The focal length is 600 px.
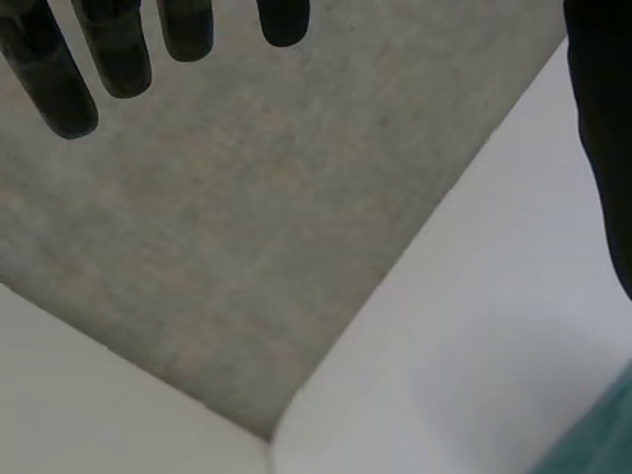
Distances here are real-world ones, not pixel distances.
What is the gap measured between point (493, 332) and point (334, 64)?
1.030 ft

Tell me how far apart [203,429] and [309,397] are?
0.115m

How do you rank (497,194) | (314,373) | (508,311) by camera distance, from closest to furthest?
(508,311) < (497,194) < (314,373)

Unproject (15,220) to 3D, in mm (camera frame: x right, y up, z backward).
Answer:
(-301, 17, -589)

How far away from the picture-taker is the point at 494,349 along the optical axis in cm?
40.9

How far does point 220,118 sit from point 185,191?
81 mm

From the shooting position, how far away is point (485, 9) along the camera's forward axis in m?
0.603

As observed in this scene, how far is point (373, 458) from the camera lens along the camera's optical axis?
44.8 cm

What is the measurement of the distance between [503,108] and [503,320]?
0.934 ft

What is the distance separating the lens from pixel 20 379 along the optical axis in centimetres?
47.7

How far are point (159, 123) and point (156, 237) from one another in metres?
0.115

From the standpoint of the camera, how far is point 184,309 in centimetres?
63.0

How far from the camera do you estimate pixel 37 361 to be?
0.513 m

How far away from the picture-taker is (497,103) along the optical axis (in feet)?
2.040

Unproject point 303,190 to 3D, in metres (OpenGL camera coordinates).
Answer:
(-0.013, 0.048, -0.618)

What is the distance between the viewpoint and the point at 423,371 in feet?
1.534

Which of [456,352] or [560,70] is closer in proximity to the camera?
[456,352]

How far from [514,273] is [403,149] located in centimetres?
21.9

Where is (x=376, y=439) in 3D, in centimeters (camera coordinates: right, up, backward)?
(4.8, -16.0, -46.0)

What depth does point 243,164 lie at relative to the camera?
0.605m

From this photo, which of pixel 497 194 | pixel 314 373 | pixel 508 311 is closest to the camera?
pixel 508 311

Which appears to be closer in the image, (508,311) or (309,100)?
(508,311)

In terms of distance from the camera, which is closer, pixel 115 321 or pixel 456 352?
pixel 456 352
